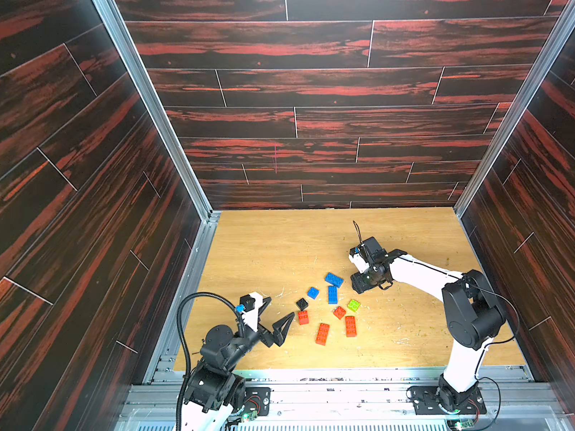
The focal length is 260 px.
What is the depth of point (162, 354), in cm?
86.7
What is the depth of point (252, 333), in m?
0.656
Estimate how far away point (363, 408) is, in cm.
74.0
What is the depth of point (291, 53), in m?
0.747
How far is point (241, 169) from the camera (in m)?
1.066
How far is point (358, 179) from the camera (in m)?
1.114
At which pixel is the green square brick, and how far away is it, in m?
(353, 305), 0.924 m
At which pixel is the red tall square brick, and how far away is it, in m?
(304, 316), 0.879 m
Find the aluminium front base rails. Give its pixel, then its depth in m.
(302, 399), 0.762 m
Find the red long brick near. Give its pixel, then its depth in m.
(321, 338), 0.850 m
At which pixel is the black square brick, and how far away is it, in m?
(302, 303), 0.924 m
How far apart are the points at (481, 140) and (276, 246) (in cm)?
89.2
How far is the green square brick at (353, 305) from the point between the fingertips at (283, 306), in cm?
29.1
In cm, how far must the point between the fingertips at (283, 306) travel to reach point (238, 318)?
14.2
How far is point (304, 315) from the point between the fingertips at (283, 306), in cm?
16.6
